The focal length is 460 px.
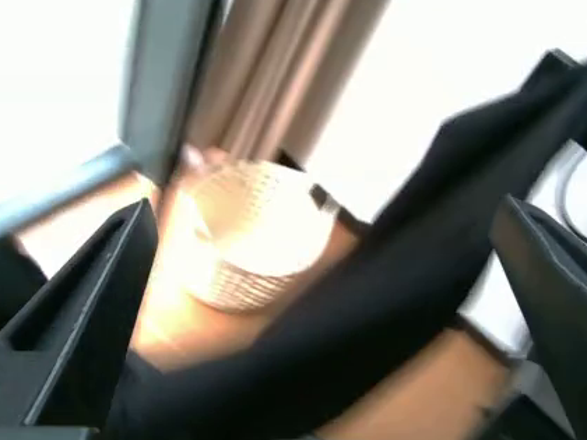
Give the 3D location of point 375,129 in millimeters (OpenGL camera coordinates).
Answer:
(274, 306, -1546)

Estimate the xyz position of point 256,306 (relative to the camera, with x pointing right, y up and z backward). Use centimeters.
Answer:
(-11.6, -26.8, -139.8)

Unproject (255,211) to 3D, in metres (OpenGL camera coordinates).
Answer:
(-0.131, 0.027, -1.523)

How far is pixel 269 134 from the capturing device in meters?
1.578

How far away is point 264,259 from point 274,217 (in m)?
0.145

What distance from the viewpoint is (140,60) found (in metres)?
1.343

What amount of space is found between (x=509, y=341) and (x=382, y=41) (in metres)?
1.143

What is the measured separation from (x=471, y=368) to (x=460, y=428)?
247 millimetres

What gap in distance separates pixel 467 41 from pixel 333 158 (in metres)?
0.627

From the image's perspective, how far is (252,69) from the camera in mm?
1427

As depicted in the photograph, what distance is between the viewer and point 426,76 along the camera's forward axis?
1351 millimetres

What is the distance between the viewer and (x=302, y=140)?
69.06 inches

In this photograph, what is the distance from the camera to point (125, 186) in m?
1.558

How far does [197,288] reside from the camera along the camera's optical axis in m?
1.371

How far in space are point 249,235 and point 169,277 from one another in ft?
0.984

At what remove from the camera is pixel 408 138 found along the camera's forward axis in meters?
1.493

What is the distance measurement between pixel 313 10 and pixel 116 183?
851mm

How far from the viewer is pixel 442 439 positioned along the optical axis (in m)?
1.422
